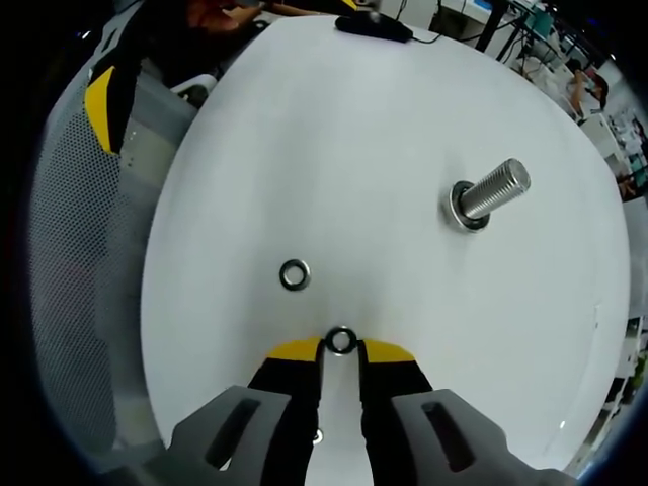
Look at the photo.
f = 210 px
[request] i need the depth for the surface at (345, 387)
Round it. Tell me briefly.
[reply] Around 12 centimeters.
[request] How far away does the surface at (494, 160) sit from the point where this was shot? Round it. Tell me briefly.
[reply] Maybe 15 centimeters.
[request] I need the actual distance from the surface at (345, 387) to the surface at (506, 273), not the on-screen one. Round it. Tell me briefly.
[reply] Roughly 15 centimeters in a straight line.
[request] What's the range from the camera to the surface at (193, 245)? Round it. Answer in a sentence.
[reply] Its depth is about 13 centimeters.
